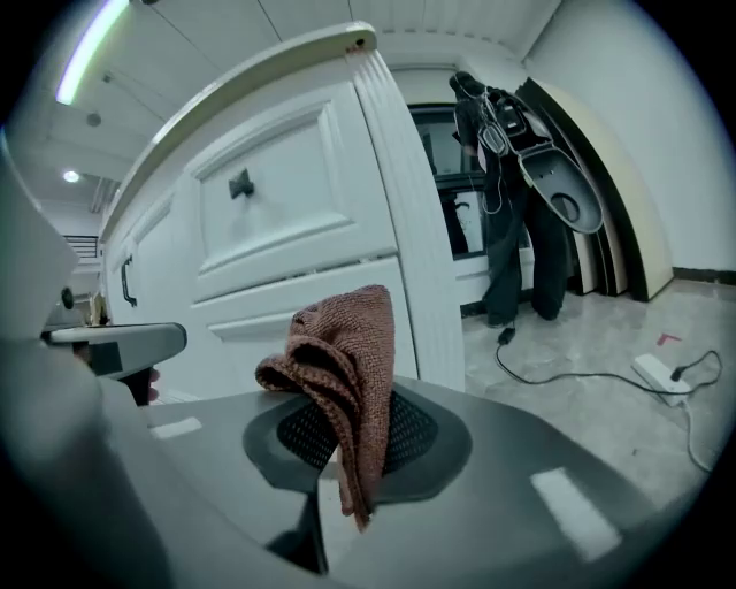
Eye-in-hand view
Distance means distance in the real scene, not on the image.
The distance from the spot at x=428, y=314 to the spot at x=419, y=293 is 0.9 in.
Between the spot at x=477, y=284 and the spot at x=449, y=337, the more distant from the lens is the spot at x=477, y=284.
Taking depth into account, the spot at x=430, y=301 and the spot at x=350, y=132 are 7.7 in apart.
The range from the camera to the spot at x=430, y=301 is 6.3 in.
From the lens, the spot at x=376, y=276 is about 6.3 in away.
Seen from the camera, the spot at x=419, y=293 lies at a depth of 6.3 in.
